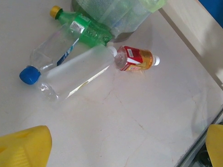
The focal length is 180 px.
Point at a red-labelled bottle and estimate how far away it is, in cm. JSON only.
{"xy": [134, 59], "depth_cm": 45.5}
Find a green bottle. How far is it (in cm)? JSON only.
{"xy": [86, 31], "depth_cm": 44.5}
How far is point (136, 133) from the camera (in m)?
0.408
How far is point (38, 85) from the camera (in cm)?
34.2
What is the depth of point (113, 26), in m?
0.483
